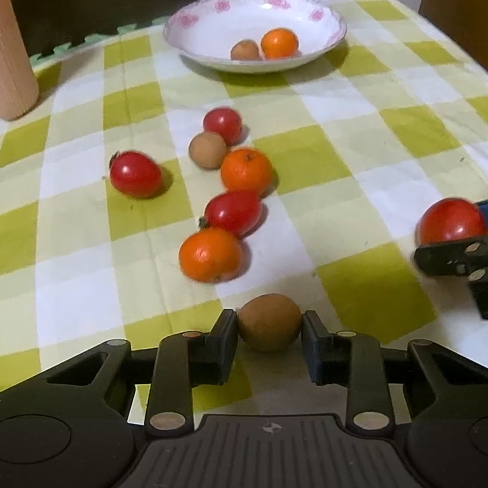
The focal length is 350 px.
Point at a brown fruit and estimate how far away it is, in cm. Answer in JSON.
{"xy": [271, 318], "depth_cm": 14.4}
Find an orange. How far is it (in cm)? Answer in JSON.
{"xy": [245, 168], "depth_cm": 20.2}
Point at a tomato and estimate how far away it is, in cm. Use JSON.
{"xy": [450, 218], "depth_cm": 17.0}
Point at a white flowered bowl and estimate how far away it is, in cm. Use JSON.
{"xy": [204, 30], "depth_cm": 32.2}
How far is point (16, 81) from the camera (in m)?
0.236
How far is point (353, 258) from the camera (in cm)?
20.1
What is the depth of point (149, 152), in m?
0.240
